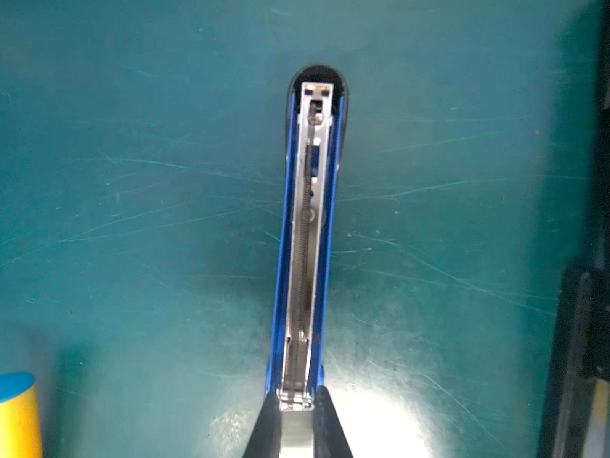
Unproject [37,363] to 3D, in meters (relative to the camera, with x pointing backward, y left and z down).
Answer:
(-0.152, 0.171, 0.080)

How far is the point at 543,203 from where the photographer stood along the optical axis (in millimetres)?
141

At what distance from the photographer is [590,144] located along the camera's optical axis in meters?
0.141

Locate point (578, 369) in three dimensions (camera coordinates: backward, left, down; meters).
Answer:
(-0.131, -0.138, 0.066)

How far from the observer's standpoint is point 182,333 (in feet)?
0.486

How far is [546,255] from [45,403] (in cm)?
30.8

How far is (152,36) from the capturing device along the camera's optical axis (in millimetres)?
154

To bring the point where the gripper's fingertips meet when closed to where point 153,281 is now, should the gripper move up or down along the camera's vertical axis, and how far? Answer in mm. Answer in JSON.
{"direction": "up", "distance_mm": 27}

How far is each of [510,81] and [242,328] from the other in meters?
0.192

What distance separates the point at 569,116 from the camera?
0.142m

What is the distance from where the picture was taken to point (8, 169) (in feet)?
0.512

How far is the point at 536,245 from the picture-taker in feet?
0.462

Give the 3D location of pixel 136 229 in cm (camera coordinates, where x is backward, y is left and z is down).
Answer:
(-15.1, 10.2, 0.1)

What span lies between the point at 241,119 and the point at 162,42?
0.064 m

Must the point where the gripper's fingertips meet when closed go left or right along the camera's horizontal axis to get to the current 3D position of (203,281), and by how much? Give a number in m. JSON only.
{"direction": "left", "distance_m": 0.056}

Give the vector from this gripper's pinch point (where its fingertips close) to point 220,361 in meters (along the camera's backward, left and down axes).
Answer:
(-0.056, 0.046, 0.017)

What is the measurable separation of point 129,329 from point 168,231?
61 millimetres

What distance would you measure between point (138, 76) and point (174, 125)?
36 millimetres

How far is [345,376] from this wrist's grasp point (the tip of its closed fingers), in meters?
0.063

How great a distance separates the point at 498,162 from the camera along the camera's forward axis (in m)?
0.143

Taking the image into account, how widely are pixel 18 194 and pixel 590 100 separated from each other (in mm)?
329

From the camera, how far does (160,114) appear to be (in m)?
0.152
